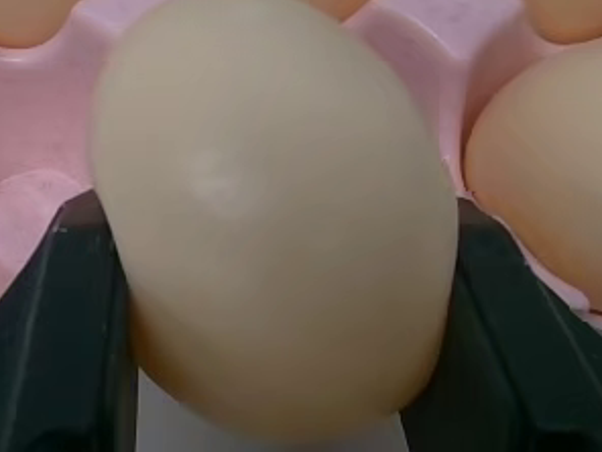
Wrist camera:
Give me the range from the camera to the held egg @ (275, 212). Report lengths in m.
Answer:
0.069
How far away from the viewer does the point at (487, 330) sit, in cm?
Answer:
7.2
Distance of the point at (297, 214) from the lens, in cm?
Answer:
6.9
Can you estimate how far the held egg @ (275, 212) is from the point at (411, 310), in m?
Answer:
0.016
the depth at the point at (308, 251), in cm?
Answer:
6.9
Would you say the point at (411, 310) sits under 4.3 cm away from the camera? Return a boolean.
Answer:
false
